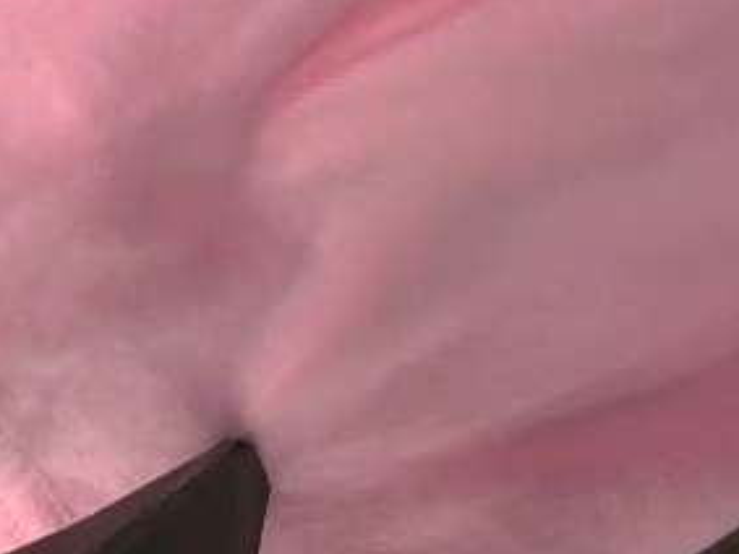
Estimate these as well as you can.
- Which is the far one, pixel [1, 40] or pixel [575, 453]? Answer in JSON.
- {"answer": "pixel [575, 453]"}
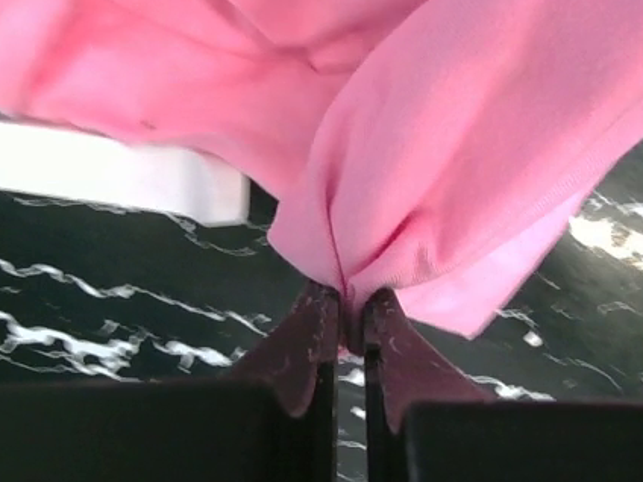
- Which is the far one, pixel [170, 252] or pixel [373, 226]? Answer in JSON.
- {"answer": "pixel [170, 252]"}
